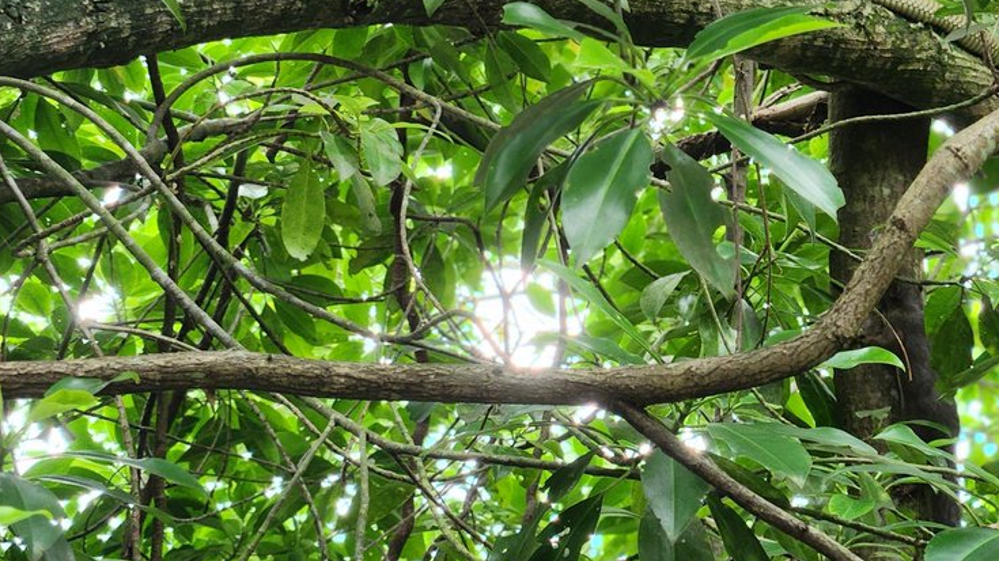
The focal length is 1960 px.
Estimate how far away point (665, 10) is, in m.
2.16
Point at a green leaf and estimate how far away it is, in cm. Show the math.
Location: (752, 31)
Edges: (687, 48), (835, 22)
Apparent size = sqrt((835 - 687)**2 + (48 - 22)**2) = 150 px
Real size ~ 12.0 cm
Depth = focal length * real size / apparent size = 1960 * 12.0 / 150 = 156.8 cm
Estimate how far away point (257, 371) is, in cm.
157.9
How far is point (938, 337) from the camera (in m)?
2.29
